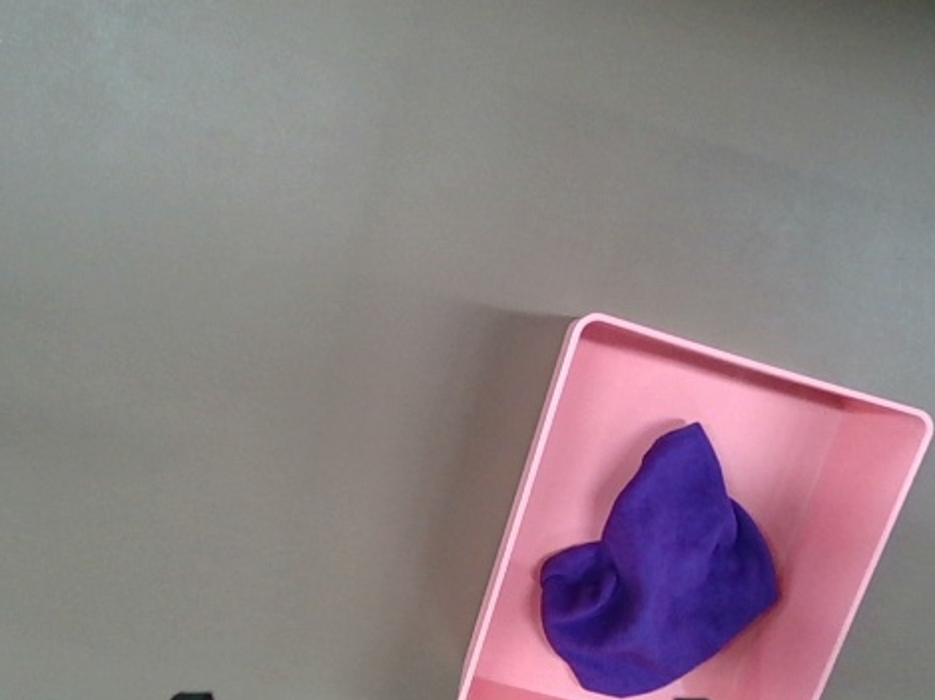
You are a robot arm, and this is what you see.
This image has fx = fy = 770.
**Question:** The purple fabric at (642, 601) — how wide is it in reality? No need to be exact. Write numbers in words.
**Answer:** Seven inches

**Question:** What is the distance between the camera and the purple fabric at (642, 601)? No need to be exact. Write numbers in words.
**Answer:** Twenty-three inches

